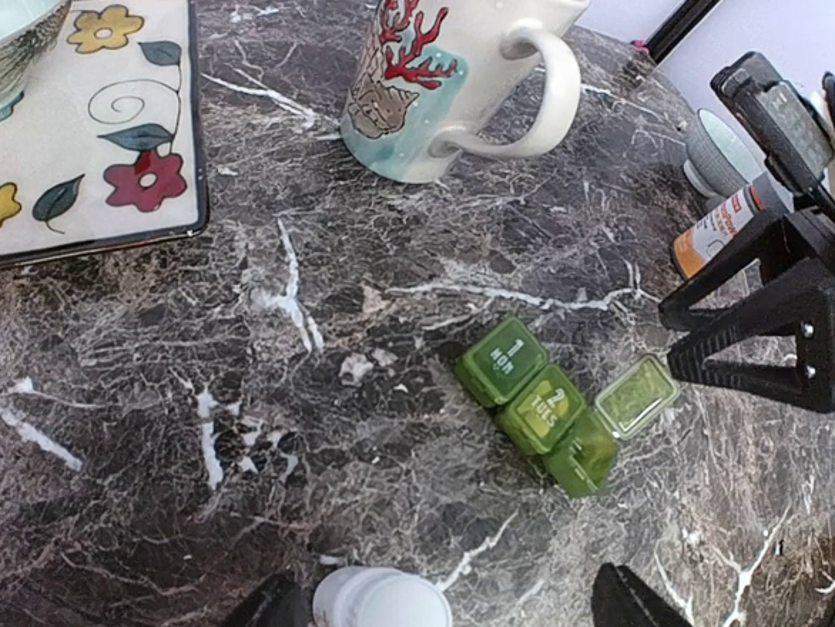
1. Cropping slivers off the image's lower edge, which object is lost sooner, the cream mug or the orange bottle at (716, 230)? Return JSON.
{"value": "the orange bottle"}
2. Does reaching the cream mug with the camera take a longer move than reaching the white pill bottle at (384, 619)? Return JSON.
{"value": "yes"}
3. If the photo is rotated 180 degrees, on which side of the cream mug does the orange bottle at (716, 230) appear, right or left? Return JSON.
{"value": "left"}
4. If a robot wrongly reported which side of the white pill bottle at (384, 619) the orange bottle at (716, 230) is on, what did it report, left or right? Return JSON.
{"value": "left"}
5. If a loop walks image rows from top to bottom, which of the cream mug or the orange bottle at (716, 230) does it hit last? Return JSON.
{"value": "the orange bottle"}
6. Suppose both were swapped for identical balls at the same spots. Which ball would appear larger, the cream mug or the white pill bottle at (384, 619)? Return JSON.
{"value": "the white pill bottle"}
